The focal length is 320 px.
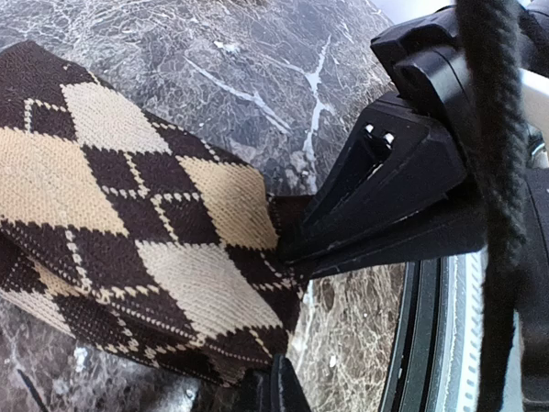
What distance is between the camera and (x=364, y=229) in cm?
10.0

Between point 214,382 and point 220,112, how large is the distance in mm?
122

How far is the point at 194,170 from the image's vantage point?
0.364ft

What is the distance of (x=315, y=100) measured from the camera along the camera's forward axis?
206 millimetres

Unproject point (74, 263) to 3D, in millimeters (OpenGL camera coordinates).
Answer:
(-51, -15, -69)

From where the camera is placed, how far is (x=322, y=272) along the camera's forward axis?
117 millimetres

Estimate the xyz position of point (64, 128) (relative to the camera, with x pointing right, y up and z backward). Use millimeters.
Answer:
(-68, 25, -85)

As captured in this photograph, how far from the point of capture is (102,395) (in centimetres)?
7.6

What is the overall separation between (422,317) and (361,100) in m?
0.175

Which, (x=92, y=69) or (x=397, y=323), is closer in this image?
(x=92, y=69)

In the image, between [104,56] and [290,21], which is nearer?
[104,56]

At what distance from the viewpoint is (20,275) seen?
67 millimetres

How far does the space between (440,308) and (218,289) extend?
0.180 metres

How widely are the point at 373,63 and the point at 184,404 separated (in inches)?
13.44

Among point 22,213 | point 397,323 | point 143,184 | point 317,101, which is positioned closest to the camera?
point 22,213

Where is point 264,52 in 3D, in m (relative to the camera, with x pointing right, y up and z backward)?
(-0.006, 0.104, -0.197)

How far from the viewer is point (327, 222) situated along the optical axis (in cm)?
10.9

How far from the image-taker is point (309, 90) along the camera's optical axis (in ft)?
0.681

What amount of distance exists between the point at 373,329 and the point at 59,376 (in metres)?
0.145

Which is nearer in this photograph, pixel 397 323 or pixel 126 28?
pixel 126 28

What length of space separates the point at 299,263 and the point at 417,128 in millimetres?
64

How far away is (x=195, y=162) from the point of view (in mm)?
112

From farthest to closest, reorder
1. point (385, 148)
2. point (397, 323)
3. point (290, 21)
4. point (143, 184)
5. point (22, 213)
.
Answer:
point (290, 21), point (397, 323), point (385, 148), point (143, 184), point (22, 213)
